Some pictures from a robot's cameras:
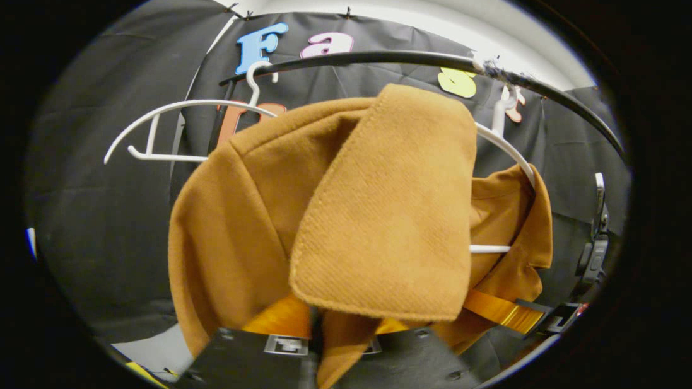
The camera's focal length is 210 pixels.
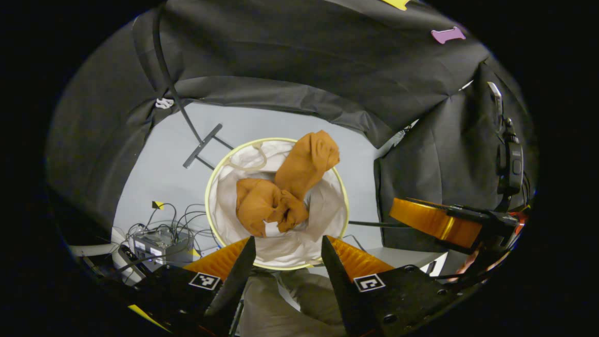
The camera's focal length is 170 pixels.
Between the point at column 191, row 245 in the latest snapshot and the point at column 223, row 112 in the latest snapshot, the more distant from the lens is the point at column 223, row 112 in the latest snapshot.
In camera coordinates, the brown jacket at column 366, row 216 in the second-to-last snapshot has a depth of 6 cm.
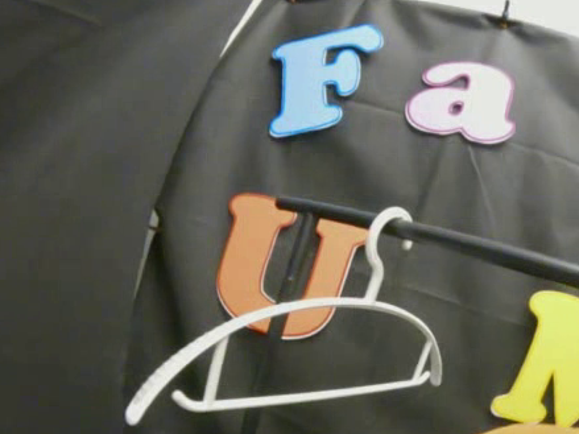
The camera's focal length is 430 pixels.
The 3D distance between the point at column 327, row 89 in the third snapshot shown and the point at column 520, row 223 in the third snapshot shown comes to 56 cm.
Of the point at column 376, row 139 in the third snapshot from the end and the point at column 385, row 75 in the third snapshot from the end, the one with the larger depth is the point at column 385, row 75 in the third snapshot from the end.
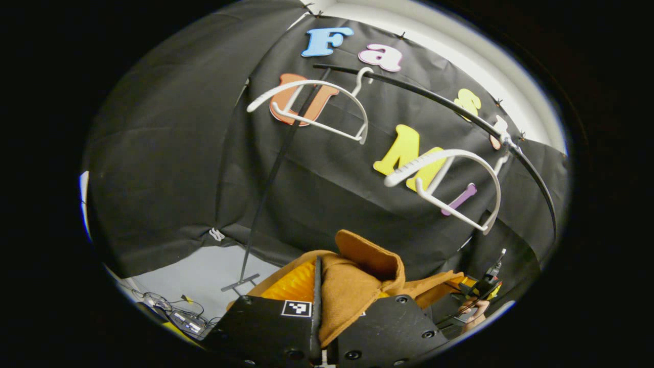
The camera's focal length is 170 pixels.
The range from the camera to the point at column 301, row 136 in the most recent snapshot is 73 cm.
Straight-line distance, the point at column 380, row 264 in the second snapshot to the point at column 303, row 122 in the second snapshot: 91 cm.
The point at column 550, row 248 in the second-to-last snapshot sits 67 cm from the camera.
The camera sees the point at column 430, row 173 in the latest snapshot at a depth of 69 cm.
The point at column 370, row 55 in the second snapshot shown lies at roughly 50 cm from the camera.
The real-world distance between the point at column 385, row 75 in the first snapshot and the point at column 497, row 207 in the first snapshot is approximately 71 cm.
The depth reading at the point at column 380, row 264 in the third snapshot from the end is 9 cm.
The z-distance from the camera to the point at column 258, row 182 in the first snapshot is 8 cm.
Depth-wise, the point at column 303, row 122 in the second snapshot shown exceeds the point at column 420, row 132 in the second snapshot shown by 23 cm.
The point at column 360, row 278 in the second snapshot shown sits 7 cm from the camera.
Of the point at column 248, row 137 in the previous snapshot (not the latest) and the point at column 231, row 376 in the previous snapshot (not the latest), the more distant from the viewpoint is the point at column 248, row 137 in the previous snapshot (not the latest).
